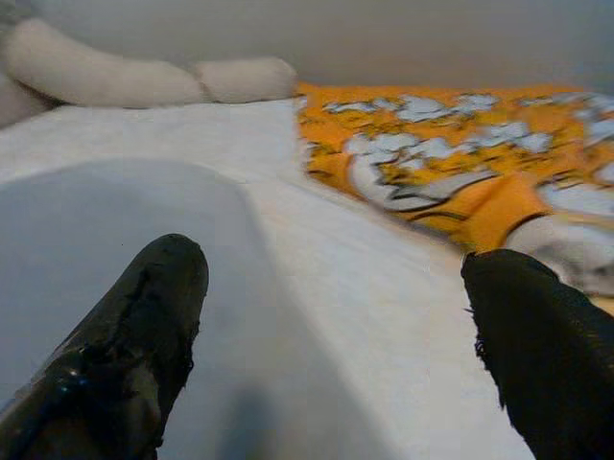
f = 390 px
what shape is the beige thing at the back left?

Long, rounded tube shape

Distance from the spot at (162,311) to the spot seen at (436,158)? A rough figure will do. Tell me briefly.

Around 0.63 metres, point to point.

Determine the additional camera distance of the spot at (124,103) over the spot at (162,311). A rough figure will do. Tell me briefly.

It's 0.92 metres deeper.

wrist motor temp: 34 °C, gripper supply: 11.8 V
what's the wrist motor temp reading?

The wrist motor temp is 34 °C.

Which is the far one, the spot seen at (436,158) or the spot at (145,135)? Tell me briefly.

That would be the spot at (145,135).

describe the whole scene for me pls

Two dark gripper fingers reach in from the bottom corners over a whitish surface with a greyish area on the left. An orange, white and black patterned fabric lies at the right, and a beige padded-looking roll runs along the back left. Behind it all is a plain grey background.

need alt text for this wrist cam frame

Two black gripper fingers over a pale surface, with a crumpled orange and white patterned cloth behind them.

Measure how far the spot at (380,356) and the spot at (124,103) are from each other. A rough figure will do. Tell me briefly.

That's roughly 0.95 metres.

